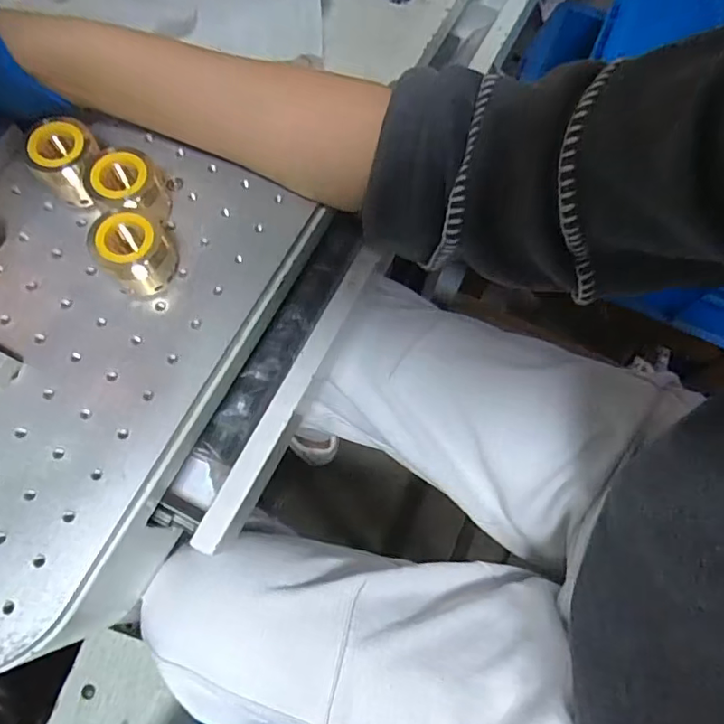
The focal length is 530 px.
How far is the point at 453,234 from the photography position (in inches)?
12.00

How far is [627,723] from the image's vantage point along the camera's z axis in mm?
300

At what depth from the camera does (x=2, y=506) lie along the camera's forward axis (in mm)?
285

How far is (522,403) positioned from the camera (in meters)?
0.46

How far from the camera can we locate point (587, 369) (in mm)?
473

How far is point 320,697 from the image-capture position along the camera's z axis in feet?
1.14

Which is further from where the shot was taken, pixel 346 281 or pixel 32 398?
pixel 346 281

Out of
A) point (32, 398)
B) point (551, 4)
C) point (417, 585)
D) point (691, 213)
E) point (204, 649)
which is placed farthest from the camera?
point (551, 4)

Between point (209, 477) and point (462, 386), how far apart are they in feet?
0.72

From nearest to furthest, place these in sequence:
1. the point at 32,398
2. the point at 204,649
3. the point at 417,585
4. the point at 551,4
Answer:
1. the point at 32,398
2. the point at 204,649
3. the point at 417,585
4. the point at 551,4

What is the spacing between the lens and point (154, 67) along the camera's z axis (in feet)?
1.02

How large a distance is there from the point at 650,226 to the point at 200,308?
9.77 inches

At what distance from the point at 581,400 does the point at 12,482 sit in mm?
414

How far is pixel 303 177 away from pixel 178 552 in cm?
27.9

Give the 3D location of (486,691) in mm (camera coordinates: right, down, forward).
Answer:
(87, 231, 372)

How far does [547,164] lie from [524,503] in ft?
0.99

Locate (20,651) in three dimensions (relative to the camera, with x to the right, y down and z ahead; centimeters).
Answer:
(-17.0, 14.4, 26.3)

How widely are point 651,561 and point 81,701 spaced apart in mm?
526

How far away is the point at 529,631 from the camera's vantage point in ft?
1.39

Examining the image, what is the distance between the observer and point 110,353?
31.3cm

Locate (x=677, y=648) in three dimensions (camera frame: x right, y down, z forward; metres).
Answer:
(0.170, 0.154, 0.287)

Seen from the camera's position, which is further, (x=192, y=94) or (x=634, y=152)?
(x=192, y=94)

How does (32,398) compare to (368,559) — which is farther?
(368,559)
